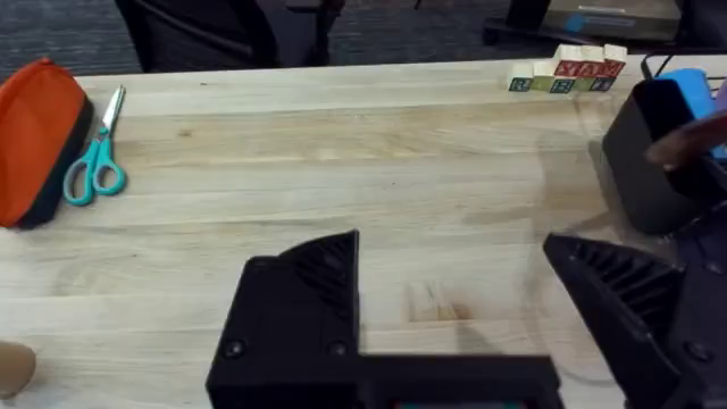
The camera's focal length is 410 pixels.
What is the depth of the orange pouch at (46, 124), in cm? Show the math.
Actual span ≈ 22.6 cm
Endpoints: (46, 59), (46, 220)
Apparent span = 220 - 59 = 161 px
Distance from the camera = focal length * actual span / apparent span = 410 * 22.6 / 161 = 57.6 cm
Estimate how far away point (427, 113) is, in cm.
61.8
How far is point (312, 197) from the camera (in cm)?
55.7
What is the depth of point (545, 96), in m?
0.627
